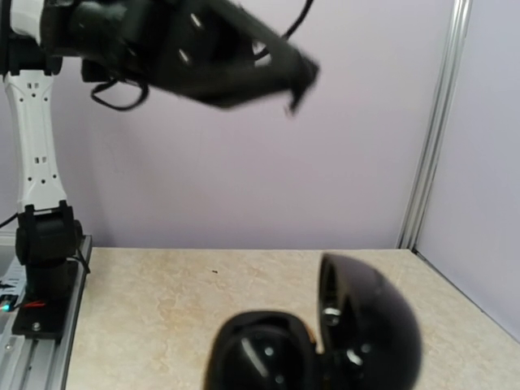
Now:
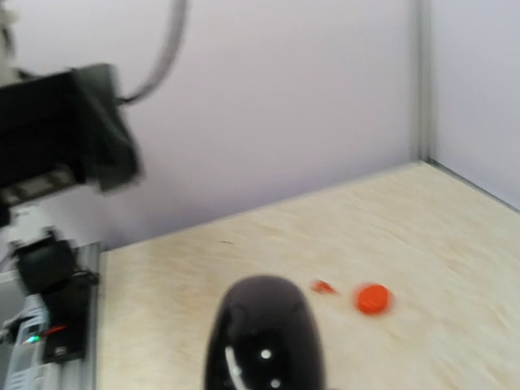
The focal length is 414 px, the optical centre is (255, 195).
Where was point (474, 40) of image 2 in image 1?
[484, 153]
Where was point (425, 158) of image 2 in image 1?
[410, 248]
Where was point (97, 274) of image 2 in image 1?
[87, 264]
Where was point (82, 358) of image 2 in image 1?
[58, 340]
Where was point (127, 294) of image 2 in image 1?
[112, 293]
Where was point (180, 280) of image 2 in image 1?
[166, 295]
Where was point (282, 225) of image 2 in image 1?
[270, 271]
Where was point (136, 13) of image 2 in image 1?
hidden
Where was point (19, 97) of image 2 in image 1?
moved
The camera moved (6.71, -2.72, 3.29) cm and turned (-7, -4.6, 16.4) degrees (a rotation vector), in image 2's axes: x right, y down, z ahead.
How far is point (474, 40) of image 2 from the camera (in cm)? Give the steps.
Match in image 1: (484, 153)
Lens distortion: too large to triangulate
Estimated depth ~ 68.9 cm
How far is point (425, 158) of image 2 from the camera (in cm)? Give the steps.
Match in image 1: (410, 248)
Lens distortion: too large to triangulate
Estimated depth ~ 93.1 cm
